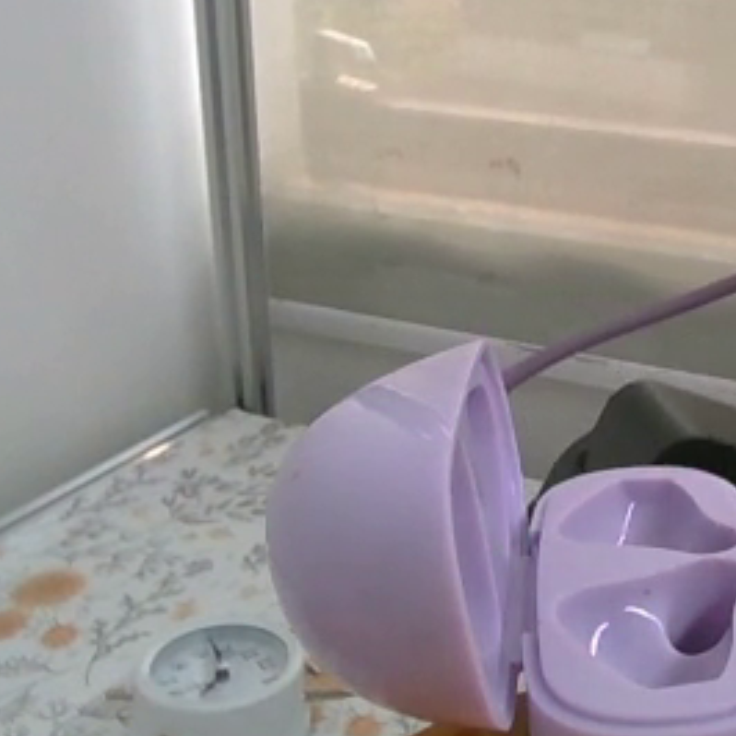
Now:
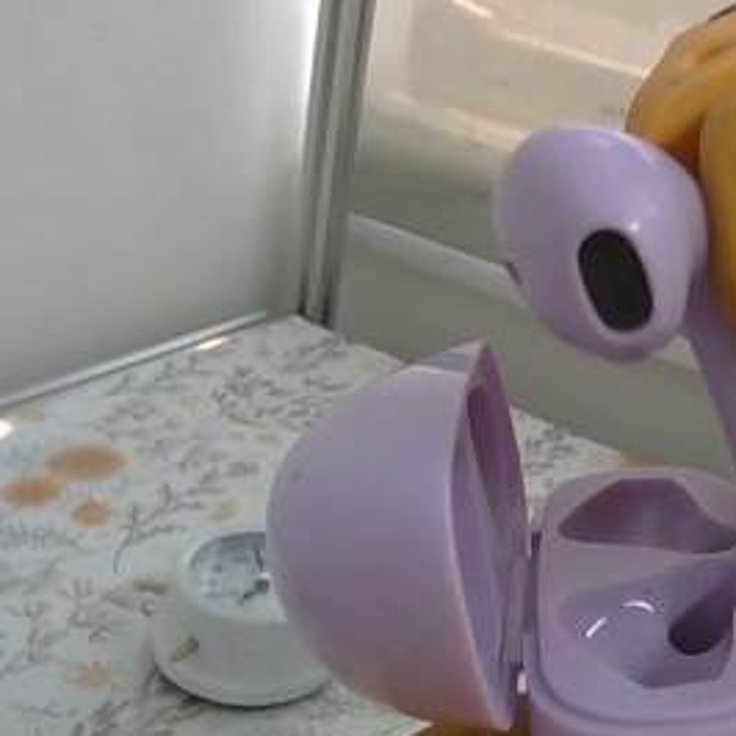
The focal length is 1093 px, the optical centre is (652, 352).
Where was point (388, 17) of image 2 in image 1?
[273, 112]
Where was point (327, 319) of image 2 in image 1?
[266, 406]
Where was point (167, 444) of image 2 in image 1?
[123, 556]
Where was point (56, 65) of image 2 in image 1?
out of view
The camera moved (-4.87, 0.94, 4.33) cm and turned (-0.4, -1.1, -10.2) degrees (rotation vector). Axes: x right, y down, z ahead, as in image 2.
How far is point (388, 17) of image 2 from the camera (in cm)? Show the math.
Match in image 1: (273, 112)
Lens distortion: small
Without the rotation = (273, 112) rotated by (0.4, 1.1, 10.2) degrees = (344, 44)
Disparity in x = 344 - 388 = -44 px
Pixels from centre = 344 - 652 = -308 px
Depth = (focal length * move right - pixels from centre * move ahead) / disparity = (1093 * (-4.87) - (-308) * 4.33) / (-44) = (-5322.91 - (-1333.64)) / (-44) = -3989.27 / (-44) = 90.7 cm
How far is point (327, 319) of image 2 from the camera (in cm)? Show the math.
Match in image 1: (266, 406)
Lens distortion: small
Without the rotation = (266, 406) rotated by (0.4, 1.1, 10.2) degrees = (287, 331)
Disparity in x = 287 - 327 = -40 px
Pixels from centre = 287 - 652 = -365 px
Depth = (focal length * move right - pixels from centre * move ahead) / disparity = (1093 * (-4.87) - (-365) * 4.33) / (-40) = (-5322.91 - (-1580.45)) / (-40) = -3742.46 / (-40) = 93.6 cm
